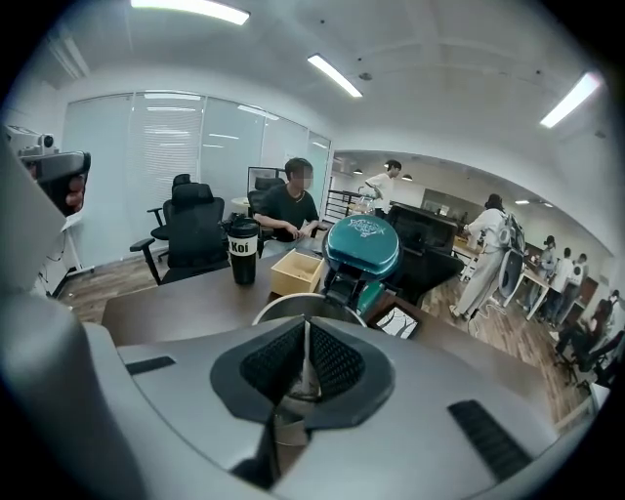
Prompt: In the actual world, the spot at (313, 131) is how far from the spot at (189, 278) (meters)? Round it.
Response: Around 3.89 m

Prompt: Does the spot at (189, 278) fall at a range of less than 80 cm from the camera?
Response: Yes

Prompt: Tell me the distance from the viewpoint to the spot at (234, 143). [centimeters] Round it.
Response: Around 203 cm

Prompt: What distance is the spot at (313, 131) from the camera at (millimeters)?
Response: Around 2990 mm

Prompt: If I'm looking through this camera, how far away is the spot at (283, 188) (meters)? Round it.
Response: Around 1.13 m

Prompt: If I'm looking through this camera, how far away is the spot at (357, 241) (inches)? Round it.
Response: Around 6 in

